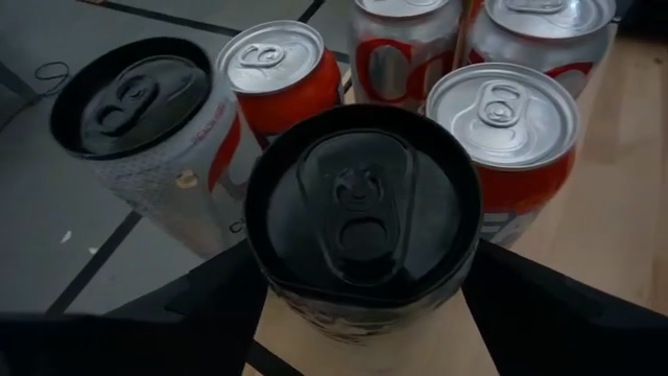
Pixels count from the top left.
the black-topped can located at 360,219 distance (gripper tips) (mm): 31
